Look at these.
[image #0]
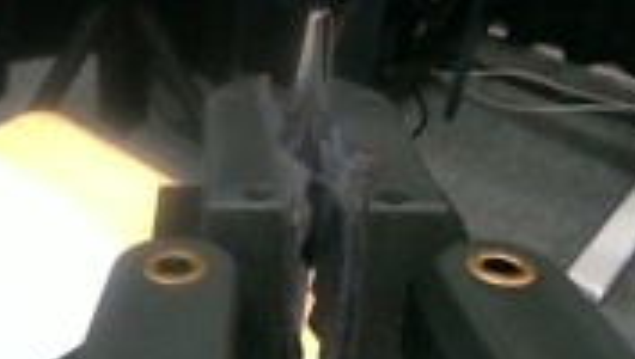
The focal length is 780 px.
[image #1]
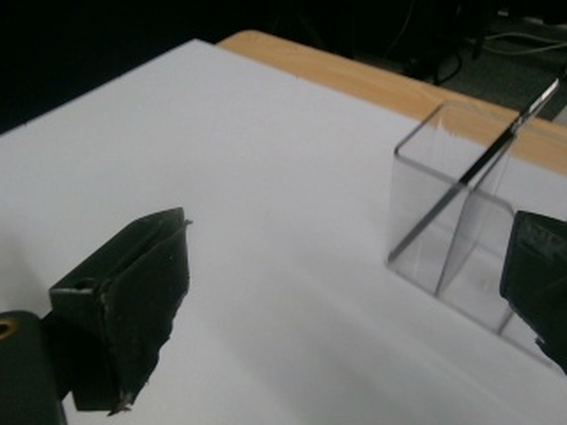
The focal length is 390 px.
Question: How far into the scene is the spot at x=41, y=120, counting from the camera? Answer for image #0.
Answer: 0.64 m

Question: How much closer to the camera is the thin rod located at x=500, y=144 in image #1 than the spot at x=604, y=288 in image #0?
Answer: 1.24 m

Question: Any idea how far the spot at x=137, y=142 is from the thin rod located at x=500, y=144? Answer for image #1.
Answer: 0.34 m

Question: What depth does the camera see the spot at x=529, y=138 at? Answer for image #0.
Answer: 1.88 m

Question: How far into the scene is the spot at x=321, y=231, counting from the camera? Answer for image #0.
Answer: 0.09 m

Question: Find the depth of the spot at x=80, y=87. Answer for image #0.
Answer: 1.76 m

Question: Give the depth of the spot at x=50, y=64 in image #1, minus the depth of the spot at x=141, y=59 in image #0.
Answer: -0.59 m

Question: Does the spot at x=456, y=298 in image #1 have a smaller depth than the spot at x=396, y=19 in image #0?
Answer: yes

